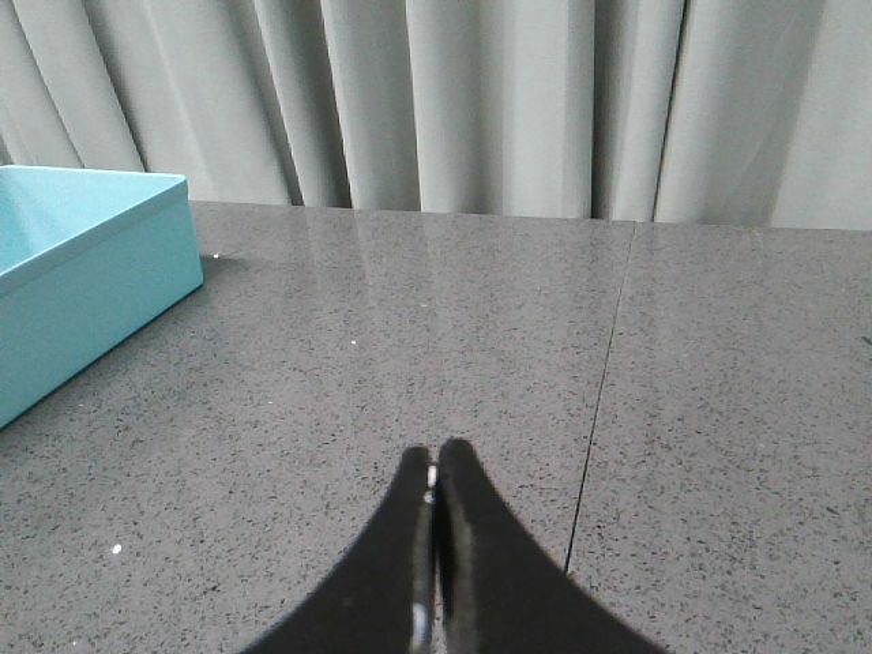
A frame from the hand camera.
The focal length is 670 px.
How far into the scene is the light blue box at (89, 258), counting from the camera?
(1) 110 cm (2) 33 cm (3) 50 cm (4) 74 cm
3

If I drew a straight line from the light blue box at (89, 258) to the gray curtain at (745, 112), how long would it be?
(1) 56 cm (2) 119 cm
1

